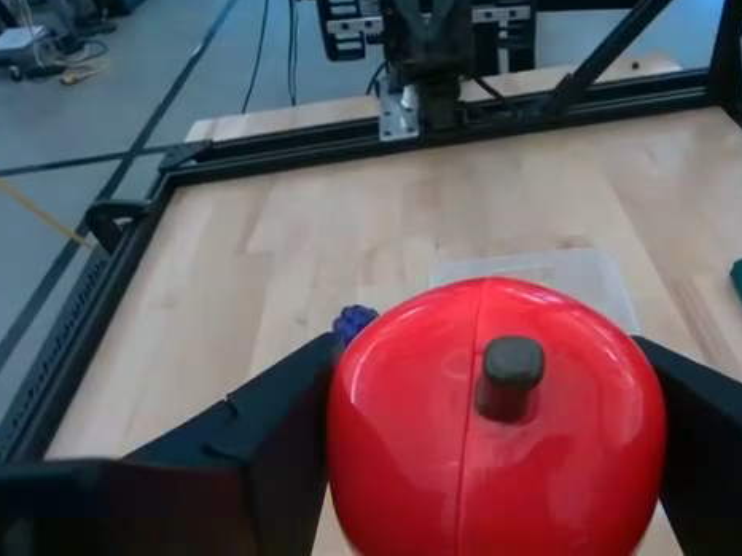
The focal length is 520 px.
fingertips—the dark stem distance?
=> The fingertips are 1.9 inches from the dark stem.
